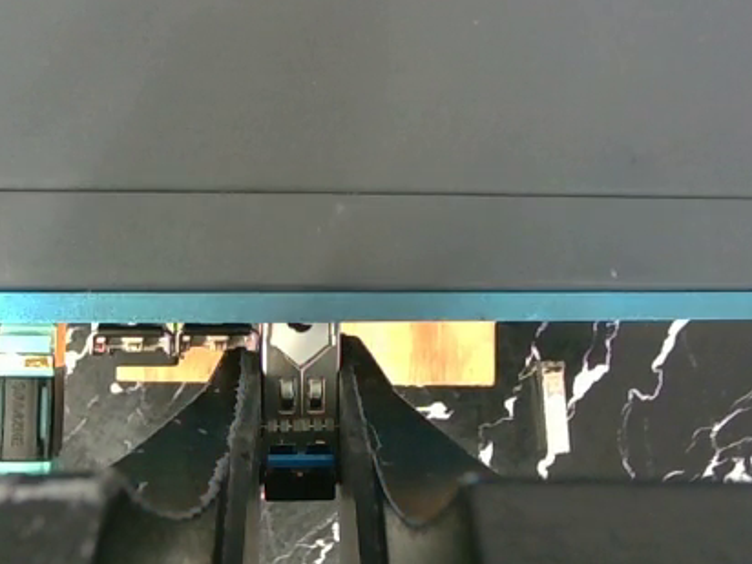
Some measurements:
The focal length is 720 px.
Camera view: the teal connector at 24,406 left or right of the gripper? Reply in plain English.
For the teal connector at 24,406, it's left.

Report fingertip-to-plug at 303,406 range. Use centimetres. Reply in plain English.
Distance is 2.7 centimetres.

